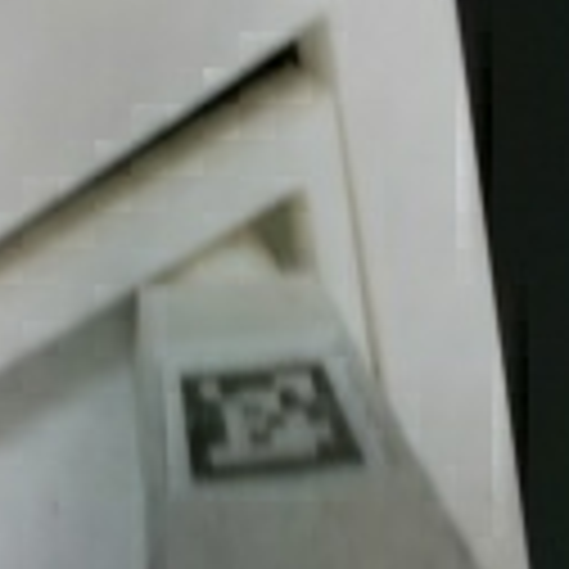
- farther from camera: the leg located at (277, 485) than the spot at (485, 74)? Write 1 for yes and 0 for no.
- 0
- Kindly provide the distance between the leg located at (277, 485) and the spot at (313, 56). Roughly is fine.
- About 5 cm.
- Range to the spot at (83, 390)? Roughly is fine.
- About 14 cm.
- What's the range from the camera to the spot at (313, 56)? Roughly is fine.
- About 12 cm.
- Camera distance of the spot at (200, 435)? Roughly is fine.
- About 8 cm.
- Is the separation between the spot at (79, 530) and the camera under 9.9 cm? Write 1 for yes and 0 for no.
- 0
